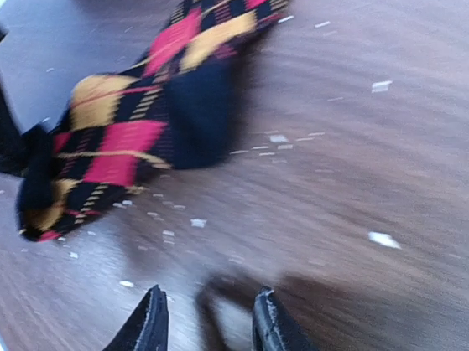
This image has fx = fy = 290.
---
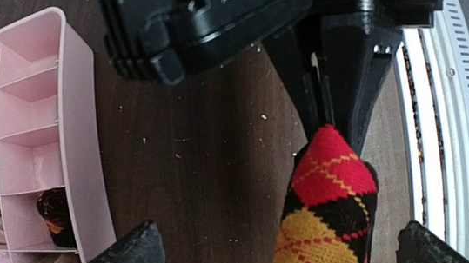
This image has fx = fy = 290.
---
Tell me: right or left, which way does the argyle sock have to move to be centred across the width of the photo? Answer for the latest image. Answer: left
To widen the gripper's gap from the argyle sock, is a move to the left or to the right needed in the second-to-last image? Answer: right
